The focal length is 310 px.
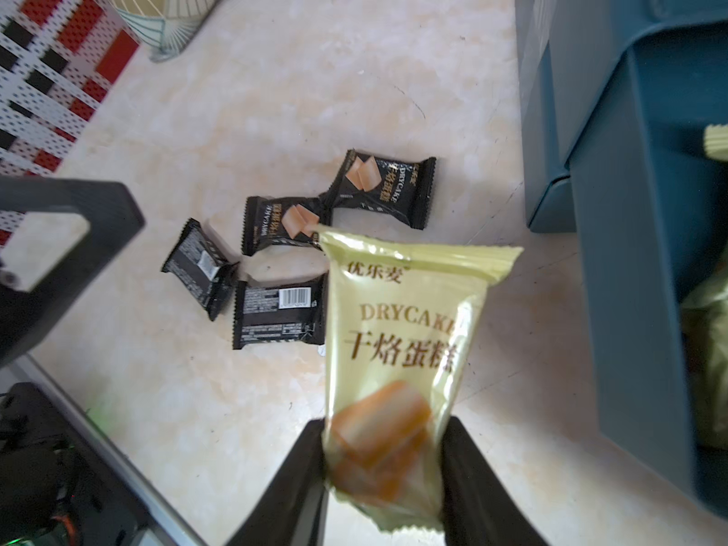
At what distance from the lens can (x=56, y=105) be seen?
1.381 ft

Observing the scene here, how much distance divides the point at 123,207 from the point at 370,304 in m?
0.090

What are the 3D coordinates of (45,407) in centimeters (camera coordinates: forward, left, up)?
(29.7, 29.1, -11.5)

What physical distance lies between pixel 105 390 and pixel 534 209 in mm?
388

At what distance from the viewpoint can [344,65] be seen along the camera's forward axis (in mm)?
307

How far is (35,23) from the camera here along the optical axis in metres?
0.381

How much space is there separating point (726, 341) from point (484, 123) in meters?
0.208

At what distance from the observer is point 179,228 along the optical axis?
1.034 feet

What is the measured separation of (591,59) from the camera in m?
0.112

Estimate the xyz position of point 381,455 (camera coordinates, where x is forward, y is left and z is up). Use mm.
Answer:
(78, -5, -43)

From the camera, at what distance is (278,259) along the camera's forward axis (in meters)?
0.275

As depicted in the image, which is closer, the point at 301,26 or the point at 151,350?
the point at 151,350

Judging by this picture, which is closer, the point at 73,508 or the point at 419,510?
the point at 419,510

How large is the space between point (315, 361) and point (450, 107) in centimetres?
23.1

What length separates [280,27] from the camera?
346 mm

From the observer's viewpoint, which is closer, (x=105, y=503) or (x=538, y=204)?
(x=538, y=204)

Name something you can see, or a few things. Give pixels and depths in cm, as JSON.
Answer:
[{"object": "tabletop", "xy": [223, 118], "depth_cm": 33.6}, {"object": "pulled-out drawer", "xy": [639, 283], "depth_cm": 9.2}]

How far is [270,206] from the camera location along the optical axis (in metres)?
0.271
